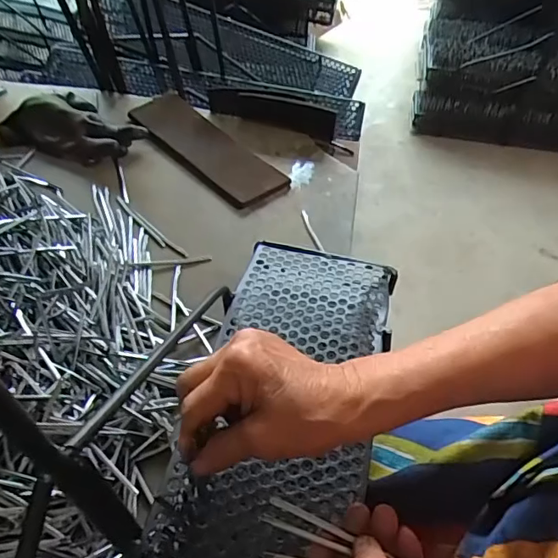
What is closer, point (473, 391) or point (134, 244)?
point (473, 391)

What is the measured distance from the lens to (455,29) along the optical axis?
1.622 m

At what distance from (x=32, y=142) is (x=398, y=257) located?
0.871 meters

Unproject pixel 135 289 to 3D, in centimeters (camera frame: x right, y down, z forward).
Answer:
(-15.9, 1.2, 55.9)

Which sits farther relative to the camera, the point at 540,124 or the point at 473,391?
the point at 540,124

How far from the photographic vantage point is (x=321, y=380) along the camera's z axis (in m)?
0.306

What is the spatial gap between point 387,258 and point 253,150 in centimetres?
63.9

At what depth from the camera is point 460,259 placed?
1.319 meters

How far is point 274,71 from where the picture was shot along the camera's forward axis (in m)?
1.104

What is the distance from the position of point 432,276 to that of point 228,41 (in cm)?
72.0

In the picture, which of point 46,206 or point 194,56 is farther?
point 194,56

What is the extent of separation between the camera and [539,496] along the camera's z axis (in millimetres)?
352

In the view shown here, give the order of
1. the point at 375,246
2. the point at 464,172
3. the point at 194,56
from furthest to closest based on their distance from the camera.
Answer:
the point at 464,172 → the point at 375,246 → the point at 194,56

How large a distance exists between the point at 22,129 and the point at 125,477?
52.0 centimetres

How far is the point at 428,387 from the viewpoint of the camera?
0.304 meters

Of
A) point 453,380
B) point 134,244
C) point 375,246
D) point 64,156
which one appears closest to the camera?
point 453,380

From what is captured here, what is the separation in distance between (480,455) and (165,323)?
32.7 cm

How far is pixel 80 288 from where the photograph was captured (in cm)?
53.2

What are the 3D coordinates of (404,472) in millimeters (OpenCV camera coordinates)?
(107, 166, 434)

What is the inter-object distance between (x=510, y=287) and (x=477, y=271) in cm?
8.7

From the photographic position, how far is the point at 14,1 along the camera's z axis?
56.99 inches

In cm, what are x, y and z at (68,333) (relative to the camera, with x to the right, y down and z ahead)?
(-20.5, 5.3, 49.2)

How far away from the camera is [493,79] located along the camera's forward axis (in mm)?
1522
